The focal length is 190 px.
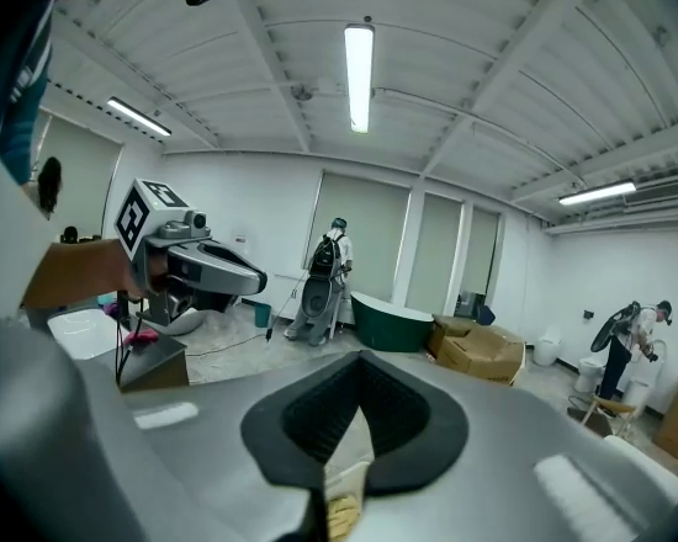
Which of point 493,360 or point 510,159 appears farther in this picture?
point 510,159

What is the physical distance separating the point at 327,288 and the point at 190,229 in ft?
6.69

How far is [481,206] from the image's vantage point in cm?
287.2

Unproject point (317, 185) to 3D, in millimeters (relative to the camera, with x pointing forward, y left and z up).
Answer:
(3110, 400, 1506)

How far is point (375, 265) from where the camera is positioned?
128.30 inches

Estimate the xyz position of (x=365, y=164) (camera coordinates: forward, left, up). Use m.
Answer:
(3.015, -0.448, 1.906)

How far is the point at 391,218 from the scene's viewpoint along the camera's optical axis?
3176 millimetres

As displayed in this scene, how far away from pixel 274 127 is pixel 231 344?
3.20 meters

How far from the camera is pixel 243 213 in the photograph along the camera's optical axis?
3.24 m

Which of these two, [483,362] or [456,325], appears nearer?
[483,362]

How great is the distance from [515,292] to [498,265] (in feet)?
2.42

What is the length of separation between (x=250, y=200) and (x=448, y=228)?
12.200ft

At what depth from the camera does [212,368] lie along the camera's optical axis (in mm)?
1557

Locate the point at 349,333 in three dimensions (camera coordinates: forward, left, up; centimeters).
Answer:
(304.0, -16.4, -103.8)

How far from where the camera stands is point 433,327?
2631mm

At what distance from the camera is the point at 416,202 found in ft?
9.81

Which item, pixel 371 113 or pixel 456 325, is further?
pixel 456 325

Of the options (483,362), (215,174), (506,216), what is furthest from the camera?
(215,174)

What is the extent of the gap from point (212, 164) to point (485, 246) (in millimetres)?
5857

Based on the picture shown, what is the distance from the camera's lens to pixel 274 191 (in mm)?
3172

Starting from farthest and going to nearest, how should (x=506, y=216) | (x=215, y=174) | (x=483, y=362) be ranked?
(x=215, y=174) > (x=506, y=216) > (x=483, y=362)

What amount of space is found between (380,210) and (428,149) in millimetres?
1294

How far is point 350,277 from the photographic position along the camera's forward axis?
3295mm
